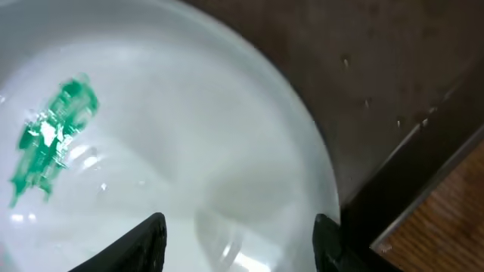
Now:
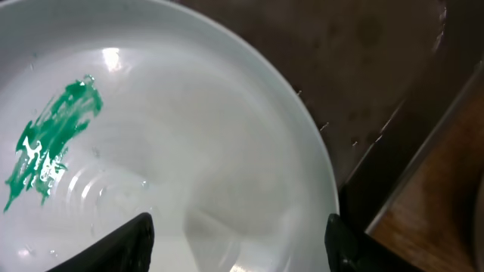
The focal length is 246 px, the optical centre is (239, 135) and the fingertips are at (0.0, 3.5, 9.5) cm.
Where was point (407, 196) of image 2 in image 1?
[445, 184]
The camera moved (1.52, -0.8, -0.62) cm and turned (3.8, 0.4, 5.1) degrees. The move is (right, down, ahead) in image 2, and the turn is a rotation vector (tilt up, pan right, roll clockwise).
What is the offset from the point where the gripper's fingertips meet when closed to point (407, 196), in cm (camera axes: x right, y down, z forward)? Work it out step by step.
Same point in image 1: (445, 184)
Lens distortion: small
Without the rotation = (445, 184) rotated by (-3.8, -0.4, -5.1) degrees = (449, 182)
Disparity in x = 449 - 407 = 42 px
Pixels from centre = 449 - 239 = 210 px
Depth = (focal length * move right - pixels from centre * move ahead) / disparity = (246 * 1.52 - 210 * (-0.62)) / 42 = (373.92 - (-130.2)) / 42 = 504.12 / 42 = 12.0 cm
Right of the camera = (x - centre x) * depth / focal length = (407 - 239) * 12.0 / 246 = 8.2 cm
Down from the camera = (y - centre y) * depth / focal length = (196 - 135) * 12.0 / 246 = 3.0 cm
Offset = (right, down, depth) - fingertips = (8.2, 3.0, 12.0) - (0.0, 3.5, 9.5) = (8.2, -0.5, 2.5) cm
If I closed now, would that point be between the fingertips? no
